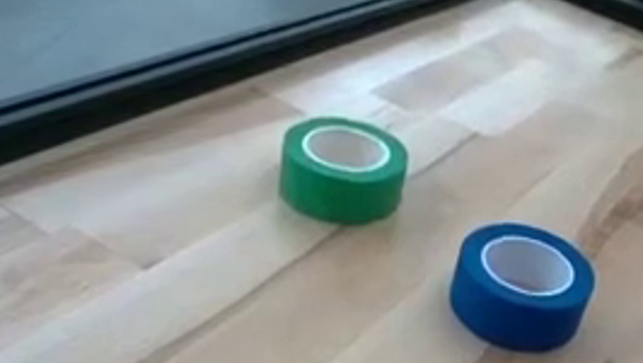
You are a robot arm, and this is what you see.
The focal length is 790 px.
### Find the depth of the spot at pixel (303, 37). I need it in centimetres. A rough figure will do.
around 56 cm

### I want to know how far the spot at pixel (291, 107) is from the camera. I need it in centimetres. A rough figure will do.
around 50 cm

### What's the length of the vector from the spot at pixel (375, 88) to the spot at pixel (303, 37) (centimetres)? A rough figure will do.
around 6 cm

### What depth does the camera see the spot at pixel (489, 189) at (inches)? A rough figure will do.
around 17 in

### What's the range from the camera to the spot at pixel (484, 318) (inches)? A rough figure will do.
around 13 in

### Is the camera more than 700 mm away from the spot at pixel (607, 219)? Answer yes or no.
no

